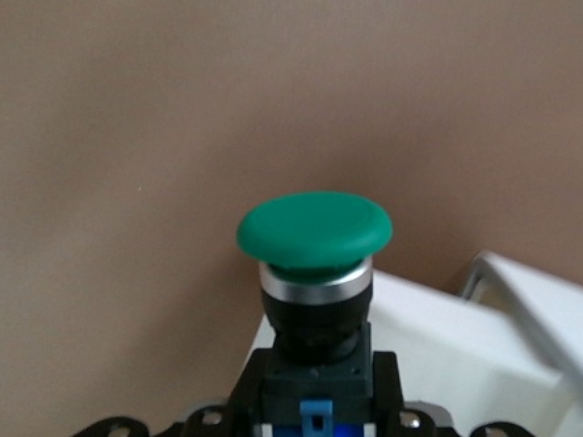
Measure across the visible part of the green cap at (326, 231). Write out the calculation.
Actual span: about 4.0 cm
Opposite edges: (238, 231), (391, 231)
Span in pixels = 391 - 238 = 153 px
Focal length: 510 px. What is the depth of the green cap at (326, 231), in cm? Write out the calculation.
Depth = focal length * actual span / span in pixels = 510 * 4.0 / 153 = 13.3 cm
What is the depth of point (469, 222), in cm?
35.7
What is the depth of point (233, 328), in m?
0.364
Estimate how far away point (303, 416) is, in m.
0.133
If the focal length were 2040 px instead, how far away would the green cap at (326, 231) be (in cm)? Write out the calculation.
Depth = focal length * actual span / span in pixels = 2040 * 4.0 / 153 = 53.3 cm
